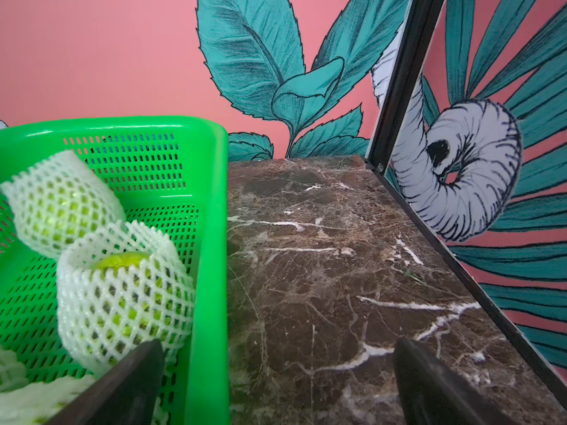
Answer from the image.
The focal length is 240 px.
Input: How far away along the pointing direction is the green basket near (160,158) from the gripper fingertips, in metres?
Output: 0.250 meters
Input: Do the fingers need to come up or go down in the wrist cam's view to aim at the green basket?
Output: up
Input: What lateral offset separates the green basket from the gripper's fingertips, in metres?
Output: 0.152 meters left
